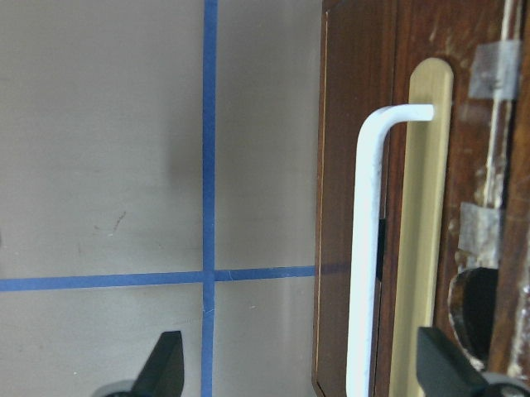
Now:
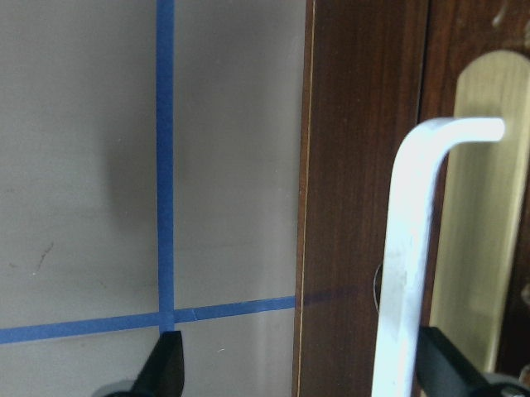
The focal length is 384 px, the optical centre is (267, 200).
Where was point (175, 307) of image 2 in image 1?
[216, 268]
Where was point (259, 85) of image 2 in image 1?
[283, 90]
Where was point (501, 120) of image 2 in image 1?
[431, 105]
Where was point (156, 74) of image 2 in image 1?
[202, 83]
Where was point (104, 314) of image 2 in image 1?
[161, 270]
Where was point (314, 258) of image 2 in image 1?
[328, 230]
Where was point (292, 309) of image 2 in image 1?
[312, 277]
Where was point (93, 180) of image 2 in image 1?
[155, 165]
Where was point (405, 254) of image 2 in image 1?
[364, 198]
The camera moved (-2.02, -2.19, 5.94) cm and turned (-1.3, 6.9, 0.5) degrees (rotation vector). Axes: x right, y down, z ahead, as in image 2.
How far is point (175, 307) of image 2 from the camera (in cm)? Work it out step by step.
Match in image 1: (216, 268)
Lens distortion: small
Without the rotation = (216, 268) rotated by (1.3, -6.9, -0.5) degrees = (169, 261)
Shift in y = 261 - 307 = -46 px
Pixels from centre = 261 - 200 = 61 px
Depth = (focal length * move down - pixels from centre * move ahead) / shift = (384 * (-2.19) - 61 * 5.94) / (-46) = (-840.96 - 362.34) / (-46) = -1203.3 / (-46) = 26.2 cm
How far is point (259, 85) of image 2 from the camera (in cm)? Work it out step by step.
Match in image 1: (283, 90)
Lens distortion: small
Without the rotation = (283, 90) rotated by (1.3, -6.9, -0.5) degrees = (236, 80)
Shift in x = 236 - 259 = -23 px
Pixels from centre = 236 - 267 = -31 px
Depth = (focal length * move right - pixels from centre * move ahead) / shift = (384 * (-2.02) - (-31) * 5.94) / (-23) = (-775.68 - (-184.14)) / (-23) = -591.54 / (-23) = 25.7 cm
